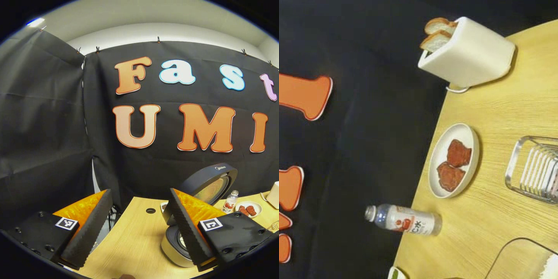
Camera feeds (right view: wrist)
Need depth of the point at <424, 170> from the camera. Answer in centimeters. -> Estimated at 77.8 centimeters.
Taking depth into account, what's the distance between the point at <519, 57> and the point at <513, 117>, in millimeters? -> roughly 172 millimeters
